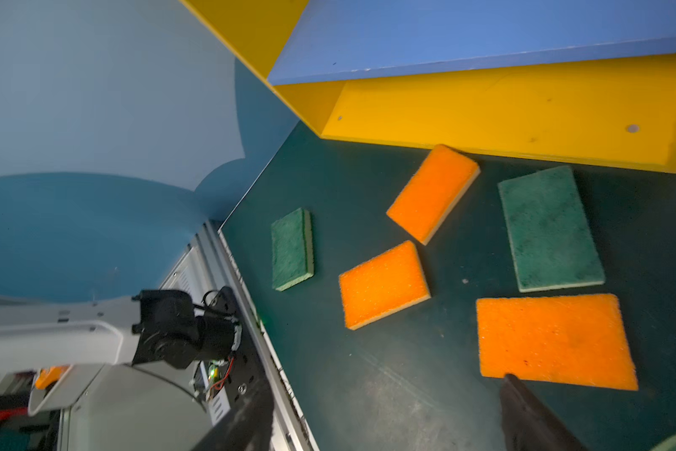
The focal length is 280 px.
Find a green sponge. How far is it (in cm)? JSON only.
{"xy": [556, 259], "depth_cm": 27.2}
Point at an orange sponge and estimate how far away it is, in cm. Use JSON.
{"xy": [544, 338], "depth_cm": 25.4}
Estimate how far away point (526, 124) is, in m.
0.345
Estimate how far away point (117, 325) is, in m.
0.330
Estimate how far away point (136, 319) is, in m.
0.345
